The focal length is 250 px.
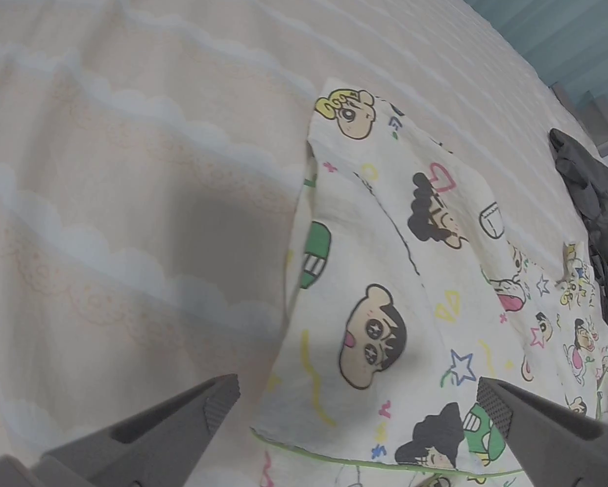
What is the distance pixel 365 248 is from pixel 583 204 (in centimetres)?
55.1

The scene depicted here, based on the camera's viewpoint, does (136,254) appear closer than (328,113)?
Yes

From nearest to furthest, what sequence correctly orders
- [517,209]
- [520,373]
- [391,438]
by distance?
[391,438]
[520,373]
[517,209]

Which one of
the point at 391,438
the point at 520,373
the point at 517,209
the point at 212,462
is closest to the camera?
the point at 212,462

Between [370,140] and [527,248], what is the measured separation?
212 mm

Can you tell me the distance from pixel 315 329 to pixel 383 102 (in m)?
0.18

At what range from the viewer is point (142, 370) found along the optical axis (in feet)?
0.29

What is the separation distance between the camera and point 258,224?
0.12 m

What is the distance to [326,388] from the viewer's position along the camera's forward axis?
105 mm

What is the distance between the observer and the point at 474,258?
0.16 meters

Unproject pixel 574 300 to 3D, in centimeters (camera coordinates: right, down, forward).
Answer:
(34.4, 7.2, 20.7)

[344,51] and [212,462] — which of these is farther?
[344,51]

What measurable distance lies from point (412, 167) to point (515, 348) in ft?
0.57

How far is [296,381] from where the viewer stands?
10.3 cm

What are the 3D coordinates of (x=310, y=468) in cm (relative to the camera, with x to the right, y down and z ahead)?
(-0.2, 9.9, 9.0)

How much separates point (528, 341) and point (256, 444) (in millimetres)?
228

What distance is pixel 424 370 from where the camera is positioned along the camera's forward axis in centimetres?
12.1

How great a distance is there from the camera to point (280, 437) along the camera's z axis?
93 mm

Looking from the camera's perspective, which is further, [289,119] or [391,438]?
[289,119]

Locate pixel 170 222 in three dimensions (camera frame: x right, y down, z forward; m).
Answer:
(-0.060, -0.009, 0.111)

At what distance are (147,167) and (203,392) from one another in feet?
0.33

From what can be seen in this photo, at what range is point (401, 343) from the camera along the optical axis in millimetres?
122

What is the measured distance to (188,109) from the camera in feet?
0.43
